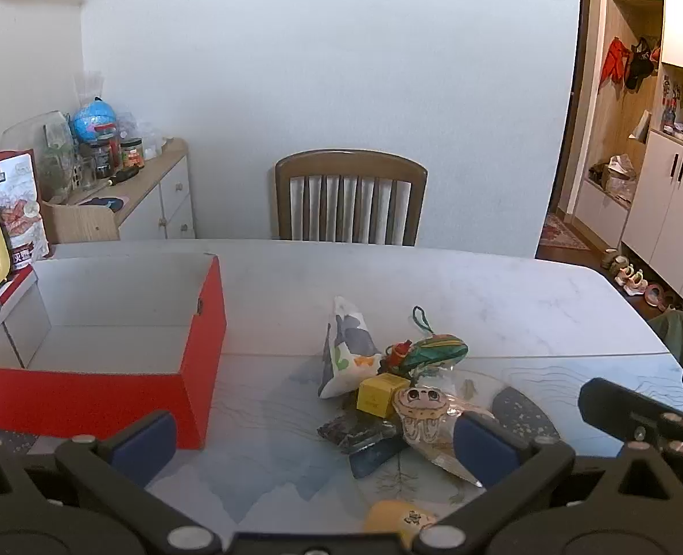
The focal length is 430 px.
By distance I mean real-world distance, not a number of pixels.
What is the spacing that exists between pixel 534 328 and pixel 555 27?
1.159 metres

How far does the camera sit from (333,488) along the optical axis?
1.198 feet

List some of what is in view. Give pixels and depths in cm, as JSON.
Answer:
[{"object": "yellow cube", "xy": [378, 394], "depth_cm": 39.4}, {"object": "red box", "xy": [97, 394], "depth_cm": 33.3}, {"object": "flat cartoon face cutout", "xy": [422, 412], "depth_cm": 37.3}, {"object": "wooden chair", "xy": [350, 193], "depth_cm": 134.5}, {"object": "white printed pouch", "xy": [344, 348], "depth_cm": 42.9}, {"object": "worktop", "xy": [442, 280], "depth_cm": 69.8}]

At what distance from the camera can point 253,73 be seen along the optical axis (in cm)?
120.1

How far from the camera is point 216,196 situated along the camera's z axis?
1400mm

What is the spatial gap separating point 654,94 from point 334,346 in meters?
3.081

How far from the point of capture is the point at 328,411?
0.448m

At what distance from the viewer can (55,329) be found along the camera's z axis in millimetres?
525

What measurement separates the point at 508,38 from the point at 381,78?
0.455 metres

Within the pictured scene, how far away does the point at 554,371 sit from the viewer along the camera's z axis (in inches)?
20.52

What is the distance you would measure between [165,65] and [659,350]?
57.55 inches

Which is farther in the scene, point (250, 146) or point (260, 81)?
point (250, 146)

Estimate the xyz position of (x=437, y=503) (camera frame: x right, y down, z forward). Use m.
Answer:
(0.092, 0.209, 0.354)

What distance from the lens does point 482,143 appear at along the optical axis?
4.472 feet

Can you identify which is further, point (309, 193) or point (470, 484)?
point (309, 193)

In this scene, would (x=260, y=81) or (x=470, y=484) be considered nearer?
(x=470, y=484)

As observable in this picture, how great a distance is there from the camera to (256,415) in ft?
1.436

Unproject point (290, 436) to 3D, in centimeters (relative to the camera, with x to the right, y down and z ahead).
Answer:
(-5.2, 16.3, 41.7)
